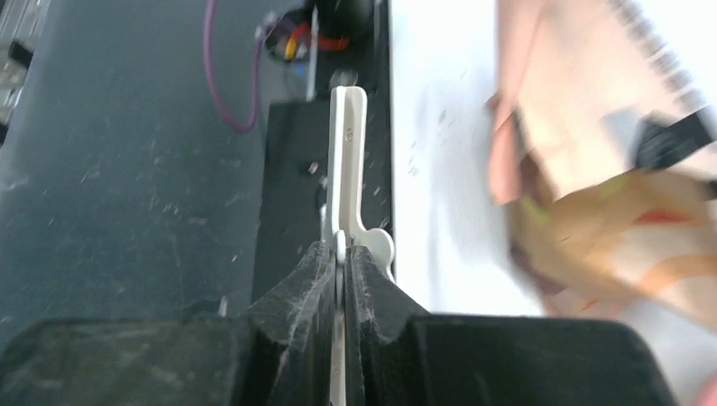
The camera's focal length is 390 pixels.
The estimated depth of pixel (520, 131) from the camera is 22.2 cm.
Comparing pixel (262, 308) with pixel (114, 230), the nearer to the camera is pixel (262, 308).
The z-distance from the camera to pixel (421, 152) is 40.6 cm.
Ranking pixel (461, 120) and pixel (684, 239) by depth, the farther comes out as pixel (461, 120).
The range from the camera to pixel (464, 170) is 39.1 cm.
